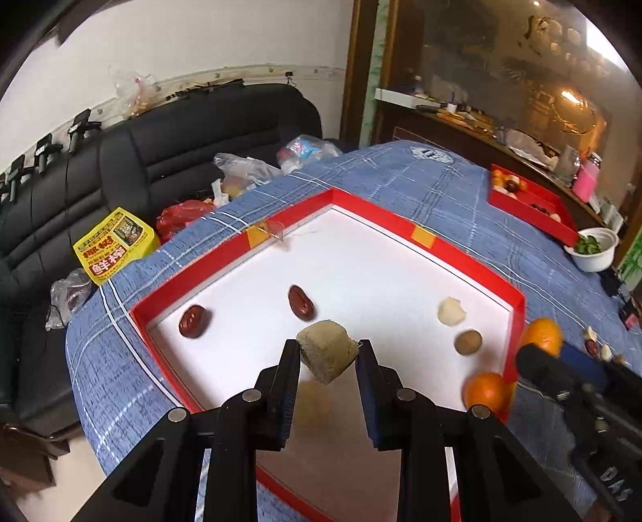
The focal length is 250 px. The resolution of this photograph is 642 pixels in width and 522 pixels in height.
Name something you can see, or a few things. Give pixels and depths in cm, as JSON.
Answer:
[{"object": "black sofa", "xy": [159, 151], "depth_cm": 75.2}, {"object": "big red-rimmed tray", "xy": [402, 223], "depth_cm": 26.4}, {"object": "brown round fruit", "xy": [467, 342], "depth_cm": 16.2}, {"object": "orange", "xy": [486, 391], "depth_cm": 12.2}]

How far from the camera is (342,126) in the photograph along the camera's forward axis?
50.79 inches

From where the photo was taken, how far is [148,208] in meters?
0.769

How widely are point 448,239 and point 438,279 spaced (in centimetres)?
9.0

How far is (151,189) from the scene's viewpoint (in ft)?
2.521

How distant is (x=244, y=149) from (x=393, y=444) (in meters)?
1.134

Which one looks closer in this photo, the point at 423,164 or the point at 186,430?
the point at 186,430

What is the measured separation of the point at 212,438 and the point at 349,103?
1467 mm

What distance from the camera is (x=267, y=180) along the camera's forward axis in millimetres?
797

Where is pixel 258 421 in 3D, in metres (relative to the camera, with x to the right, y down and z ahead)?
(-0.020, 0.051, 0.066)

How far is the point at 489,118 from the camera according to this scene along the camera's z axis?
0.723 meters

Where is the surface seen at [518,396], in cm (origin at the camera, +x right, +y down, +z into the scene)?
(17.4, 11.3, 14.1)

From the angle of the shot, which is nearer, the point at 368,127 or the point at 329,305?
the point at 329,305

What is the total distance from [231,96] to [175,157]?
0.370 meters

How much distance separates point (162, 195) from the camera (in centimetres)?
79.3

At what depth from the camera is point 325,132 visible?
139.0cm

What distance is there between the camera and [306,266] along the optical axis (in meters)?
0.229

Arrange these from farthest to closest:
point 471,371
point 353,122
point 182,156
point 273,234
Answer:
point 353,122
point 182,156
point 273,234
point 471,371
